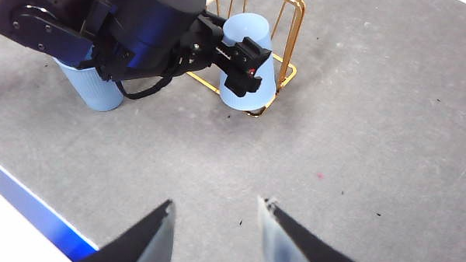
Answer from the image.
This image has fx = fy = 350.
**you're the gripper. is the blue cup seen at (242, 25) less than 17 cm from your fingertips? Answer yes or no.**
no

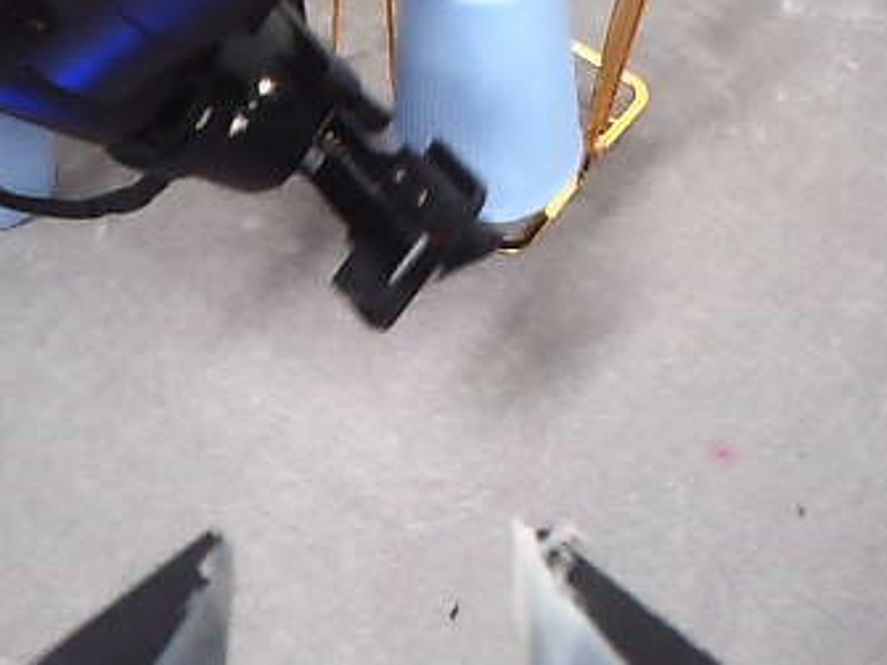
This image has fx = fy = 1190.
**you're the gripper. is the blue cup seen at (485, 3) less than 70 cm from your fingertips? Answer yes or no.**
yes

